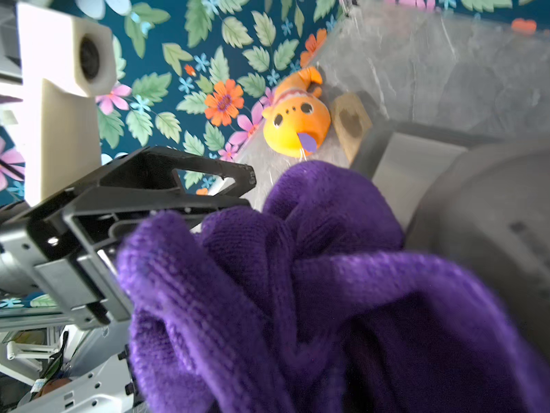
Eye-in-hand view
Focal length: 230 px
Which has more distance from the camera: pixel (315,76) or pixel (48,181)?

Pixel (315,76)

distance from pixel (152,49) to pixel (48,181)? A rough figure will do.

382 millimeters

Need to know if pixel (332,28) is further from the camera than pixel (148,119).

Yep

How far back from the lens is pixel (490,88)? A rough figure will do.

354 millimeters

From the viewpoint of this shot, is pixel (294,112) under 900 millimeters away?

Yep

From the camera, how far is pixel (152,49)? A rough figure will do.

392 millimeters

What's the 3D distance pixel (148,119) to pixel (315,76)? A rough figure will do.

365 millimeters

